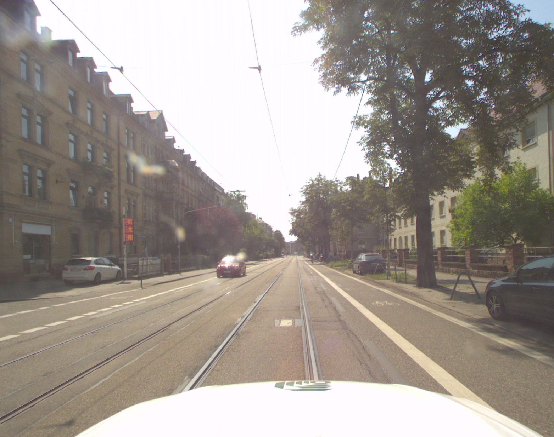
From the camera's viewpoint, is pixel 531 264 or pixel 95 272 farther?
pixel 95 272

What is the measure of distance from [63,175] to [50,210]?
3142 millimetres

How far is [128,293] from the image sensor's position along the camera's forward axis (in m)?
15.3

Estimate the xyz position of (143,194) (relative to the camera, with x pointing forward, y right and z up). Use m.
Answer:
(39.28, -14.62, 2.47)

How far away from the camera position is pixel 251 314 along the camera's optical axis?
27.9 feet

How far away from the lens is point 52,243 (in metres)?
24.6

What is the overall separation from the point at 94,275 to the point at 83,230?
10.1 meters

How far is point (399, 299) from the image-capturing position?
1080cm

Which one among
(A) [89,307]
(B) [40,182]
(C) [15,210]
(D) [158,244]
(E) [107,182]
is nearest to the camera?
(A) [89,307]

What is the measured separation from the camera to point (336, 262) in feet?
140

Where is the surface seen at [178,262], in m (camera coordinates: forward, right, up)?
(32.59, -9.16, -4.18)

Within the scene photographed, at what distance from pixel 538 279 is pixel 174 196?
4161cm

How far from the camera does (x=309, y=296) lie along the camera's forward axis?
12.2 m

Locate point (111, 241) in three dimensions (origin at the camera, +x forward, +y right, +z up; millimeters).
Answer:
(32592, -15094, -2207)

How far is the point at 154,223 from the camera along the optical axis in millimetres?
41868

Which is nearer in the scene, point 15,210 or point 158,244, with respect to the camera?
point 15,210

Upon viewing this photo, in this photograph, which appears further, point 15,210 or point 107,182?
point 107,182

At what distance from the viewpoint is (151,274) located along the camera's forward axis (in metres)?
26.3

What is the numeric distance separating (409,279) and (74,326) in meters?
14.2

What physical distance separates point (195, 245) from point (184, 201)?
797 centimetres

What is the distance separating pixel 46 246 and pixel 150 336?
73.1ft

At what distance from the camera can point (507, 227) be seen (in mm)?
18351

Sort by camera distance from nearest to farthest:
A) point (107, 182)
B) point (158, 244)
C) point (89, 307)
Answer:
point (89, 307), point (107, 182), point (158, 244)
